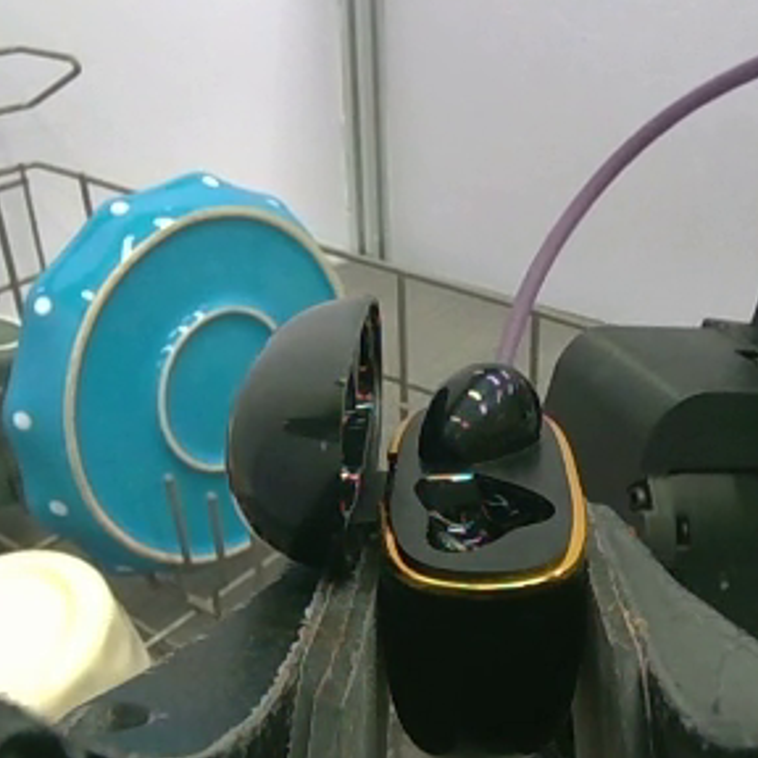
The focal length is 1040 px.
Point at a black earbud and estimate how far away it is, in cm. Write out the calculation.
Position in the image: (482, 414)
Opposite edges: (423, 430), (539, 396)
Size in the image = √((539 - 423)² + (430 - 396)²) = 121 px
True size ≈ 1.6 cm
Distance = focal length × true size / size in the image = 1040 × 1.6 / 121 = 13.8 cm
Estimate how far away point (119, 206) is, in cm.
44.3
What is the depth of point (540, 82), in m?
0.904
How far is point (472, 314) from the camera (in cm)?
91.2
